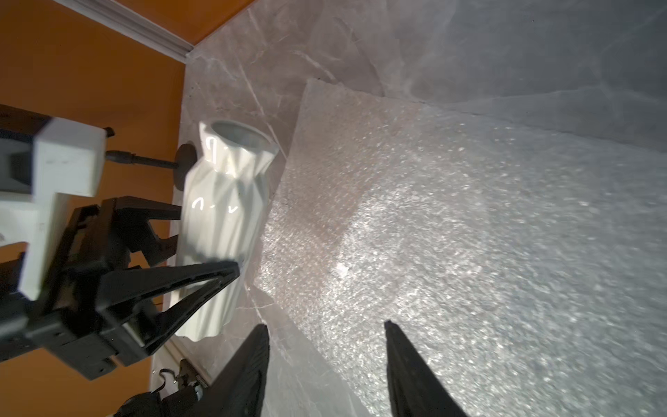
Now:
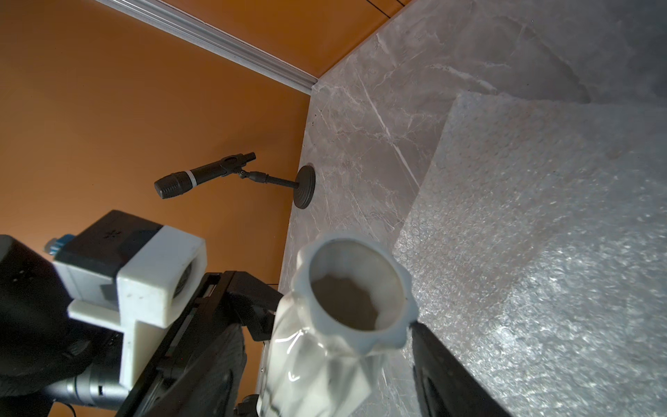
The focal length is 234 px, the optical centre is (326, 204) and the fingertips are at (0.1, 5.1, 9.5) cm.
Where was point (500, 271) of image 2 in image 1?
[338, 223]
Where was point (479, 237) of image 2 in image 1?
[327, 199]
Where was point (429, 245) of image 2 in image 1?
[296, 211]
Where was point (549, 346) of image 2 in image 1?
[364, 269]
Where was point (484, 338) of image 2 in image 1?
[330, 274]
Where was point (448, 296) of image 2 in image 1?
[309, 250]
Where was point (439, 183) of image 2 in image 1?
[300, 157]
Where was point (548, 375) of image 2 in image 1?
[364, 288]
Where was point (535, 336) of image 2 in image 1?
[357, 264]
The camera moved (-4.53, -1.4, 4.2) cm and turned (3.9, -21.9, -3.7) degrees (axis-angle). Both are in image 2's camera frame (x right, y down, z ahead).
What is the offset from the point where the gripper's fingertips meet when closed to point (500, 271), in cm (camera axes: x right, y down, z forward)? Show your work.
Same point in image 1: (338, 223)
Lens distortion: small
With the camera's turn undone = (338, 223) rotated by (-3.9, 21.9, 3.7) degrees = (433, 246)
Disparity in x = 433 - 500 = -67 px
Pixels from centre = 433 - 326 = 107 px
Depth = (focal length * move right - pixels from centre * move ahead) / disparity = (234 * (-4.53) - 107 * 4.2) / (-67) = (-1060.02 - 449.4) / (-67) = -1509.42 / (-67) = 22.5 cm
Right of the camera ≈ 16.8 cm
Down from the camera ≈ 6.1 cm
From the fingertips = (right, down, depth) - fingertips = (16.8, 6.1, 22.5) - (0.1, 5.1, 9.5) = (16.7, 1.0, 13.0) cm
If I closed now, would that point be between the fingertips? no
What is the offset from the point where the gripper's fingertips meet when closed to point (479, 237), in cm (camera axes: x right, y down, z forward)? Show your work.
Same point in image 1: (327, 199)
Lens distortion: small
With the camera's turn undone = (327, 199) rotated by (-3.9, 21.9, 3.7) degrees = (421, 219)
Disparity in x = 421 - 479 = -58 px
Pixels from centre = 421 - 326 = 95 px
Depth = (focal length * move right - pixels from centre * move ahead) / disparity = (234 * (-4.53) - 95 * 4.2) / (-58) = (-1060.02 - 399) / (-58) = -1459.02 / (-58) = 25.2 cm
Right of the camera ≈ 16.5 cm
Down from the camera ≈ 3.3 cm
From the fingertips = (right, down, depth) - fingertips = (16.5, 3.3, 25.2) - (0.1, 5.1, 9.5) = (16.4, -1.8, 15.7) cm
If I closed now, would that point be between the fingertips? no
